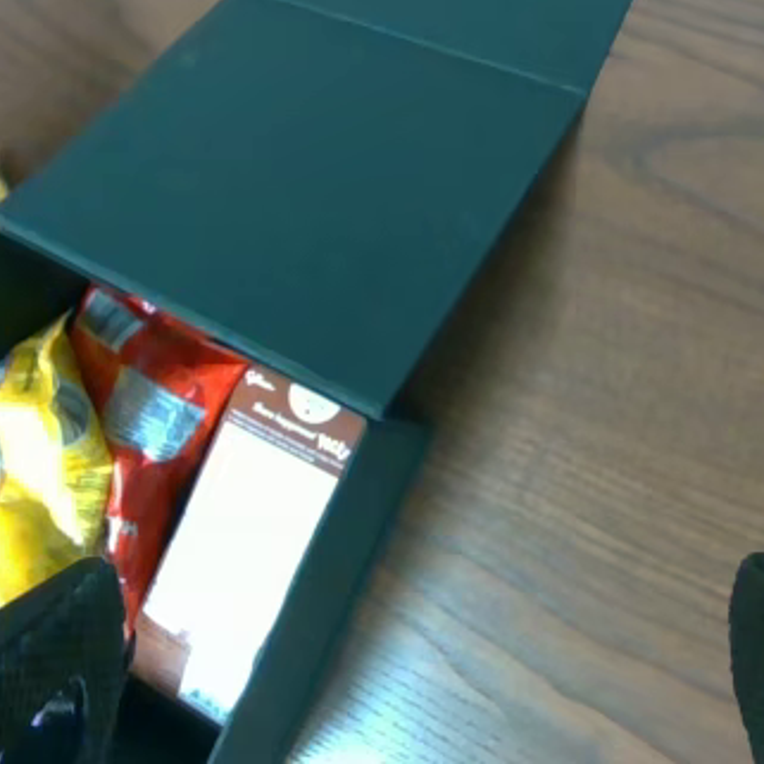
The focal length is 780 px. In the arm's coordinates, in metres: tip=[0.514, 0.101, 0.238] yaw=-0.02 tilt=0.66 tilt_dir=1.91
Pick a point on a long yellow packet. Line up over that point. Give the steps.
Long yellow packet: pixel (24, 458)
Where the gripper would land: (571, 518)
Offset right in the image ≈ -0.214 m
Offset up in the image ≈ 0.022 m
Image right, in the arm's axes = (cos(yaw), sin(yaw)) = (cos(-0.02), sin(-0.02)) = (1.000, -0.020)
Image up, in the arm's axes = (-sin(yaw), cos(yaw)) = (0.020, 1.000)
Move = offset right × image right + offset up × image up = -0.214 × (1.000, -0.020) + 0.022 × (0.020, 1.000) = (-0.214, 0.026) m
New position = tip + move = (0.514, 0.101) + (-0.214, 0.026) = (0.300, 0.127) m
Distance to move = √((-0.214)² + 0.026²) = 0.216 m
Lined up before moving (within 0.02 m)? 0.216 ≥ 0.02, so no
